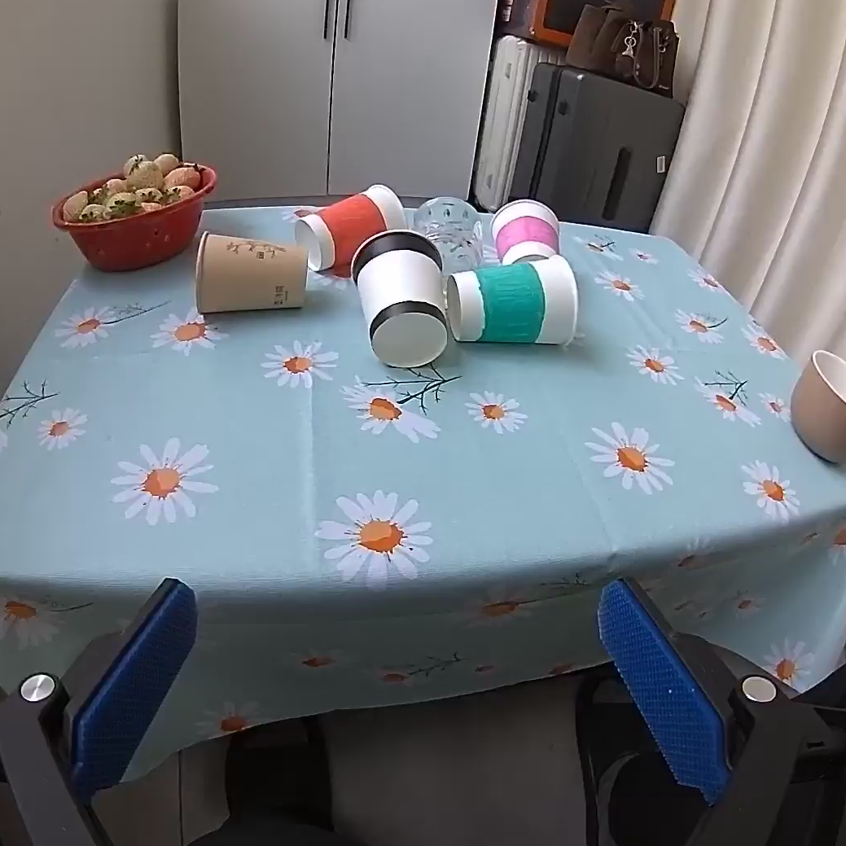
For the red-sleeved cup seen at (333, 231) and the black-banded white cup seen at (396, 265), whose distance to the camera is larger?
the red-sleeved cup
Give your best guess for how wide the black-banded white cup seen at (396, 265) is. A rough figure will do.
60 mm
